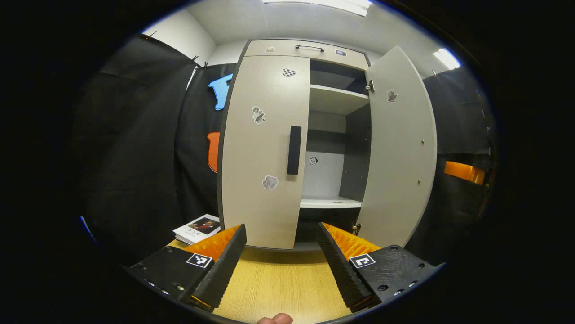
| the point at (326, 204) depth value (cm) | 46.6 |
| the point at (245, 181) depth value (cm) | 41.6 |
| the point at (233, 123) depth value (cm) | 39.2 |
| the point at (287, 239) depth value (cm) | 45.0 |
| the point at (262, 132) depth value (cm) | 40.0 |
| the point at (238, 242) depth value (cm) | 11.6 |
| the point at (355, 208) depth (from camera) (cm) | 51.9 |
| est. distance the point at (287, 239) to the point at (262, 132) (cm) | 41.8 |
